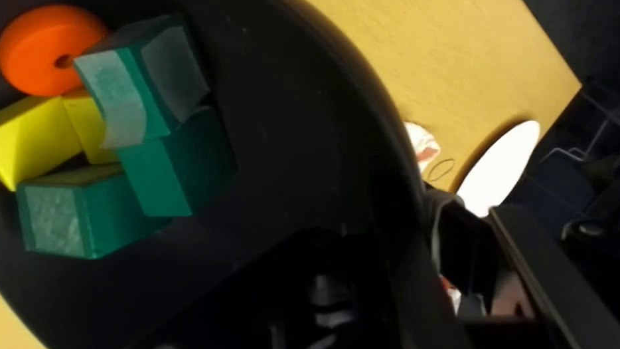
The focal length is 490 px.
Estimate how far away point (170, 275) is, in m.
0.196
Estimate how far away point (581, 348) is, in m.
0.076
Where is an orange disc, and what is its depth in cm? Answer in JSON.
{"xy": [38, 40], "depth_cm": 14.8}
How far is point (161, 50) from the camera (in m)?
0.146
